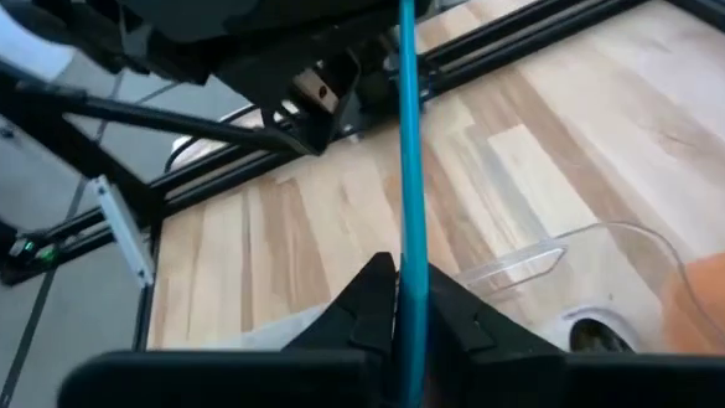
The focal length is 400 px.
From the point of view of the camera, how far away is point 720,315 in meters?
0.291

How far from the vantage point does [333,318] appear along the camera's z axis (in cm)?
6.8

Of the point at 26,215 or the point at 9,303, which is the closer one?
the point at 9,303

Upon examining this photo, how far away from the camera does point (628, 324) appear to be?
0.310 meters

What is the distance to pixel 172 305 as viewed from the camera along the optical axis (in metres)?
0.487

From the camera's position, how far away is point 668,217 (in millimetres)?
345

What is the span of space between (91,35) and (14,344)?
2.347 m

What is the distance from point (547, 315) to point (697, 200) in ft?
0.544

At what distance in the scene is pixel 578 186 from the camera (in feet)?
1.282

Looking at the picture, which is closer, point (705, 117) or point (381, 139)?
point (705, 117)

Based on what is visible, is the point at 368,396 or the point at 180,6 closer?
the point at 368,396

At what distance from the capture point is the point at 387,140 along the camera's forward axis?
522 mm

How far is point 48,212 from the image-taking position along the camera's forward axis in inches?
94.42

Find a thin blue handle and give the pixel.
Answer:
(409,138)

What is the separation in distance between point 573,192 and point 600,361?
0.400 meters

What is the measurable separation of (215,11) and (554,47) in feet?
1.700

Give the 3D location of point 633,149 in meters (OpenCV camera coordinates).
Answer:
(0.267, -0.054, 0.393)

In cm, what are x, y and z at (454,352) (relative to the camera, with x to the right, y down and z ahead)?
(1.5, 2.4, 6.4)
